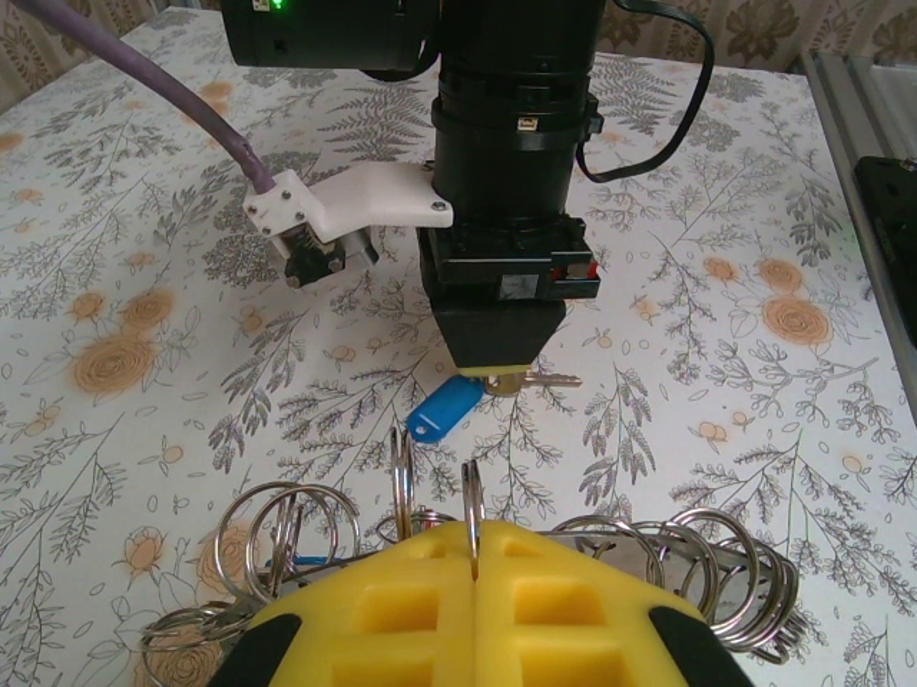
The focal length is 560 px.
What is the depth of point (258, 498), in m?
0.262
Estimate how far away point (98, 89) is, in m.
0.519
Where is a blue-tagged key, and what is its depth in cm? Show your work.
Pixel: (444, 408)
Endpoints: (431, 393), (459, 421)
Size in pixels = √((459 − 431)² + (421 − 393)²) = 40 px
Physical size ≈ 2.1 cm
Depth = focal length × physical size ÷ size in pixels = 560 × 2.1 ÷ 40 = 29.4 cm
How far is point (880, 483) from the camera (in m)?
0.268
